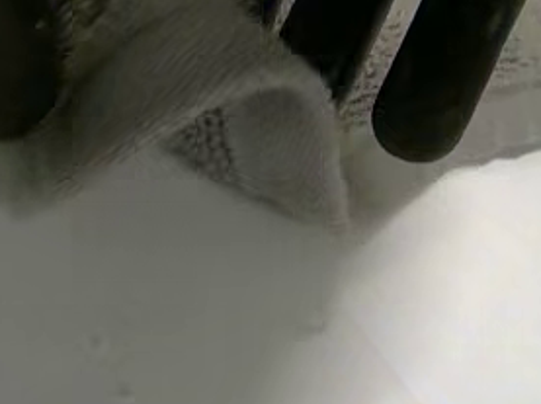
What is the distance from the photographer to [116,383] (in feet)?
0.363

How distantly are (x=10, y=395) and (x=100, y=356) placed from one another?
0.050ft

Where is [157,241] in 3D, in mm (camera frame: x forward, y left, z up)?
(131, 19, -7)

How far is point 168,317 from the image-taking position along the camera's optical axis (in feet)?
0.406

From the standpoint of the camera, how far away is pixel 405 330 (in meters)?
0.157

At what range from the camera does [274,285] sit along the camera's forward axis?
0.467 ft

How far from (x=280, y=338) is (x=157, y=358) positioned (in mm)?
26

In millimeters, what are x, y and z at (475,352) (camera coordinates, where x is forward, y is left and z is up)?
(167, -42, -31)

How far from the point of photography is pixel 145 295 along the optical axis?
0.404 feet

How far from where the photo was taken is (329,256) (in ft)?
0.518

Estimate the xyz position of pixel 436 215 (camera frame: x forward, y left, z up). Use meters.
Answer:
(0.195, -0.040, -0.003)

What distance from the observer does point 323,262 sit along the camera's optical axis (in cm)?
15.6

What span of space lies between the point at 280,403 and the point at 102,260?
36 mm

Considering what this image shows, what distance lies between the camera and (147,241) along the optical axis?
0.426 feet

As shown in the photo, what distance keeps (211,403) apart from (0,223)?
0.137 feet

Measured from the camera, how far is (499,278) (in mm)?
191
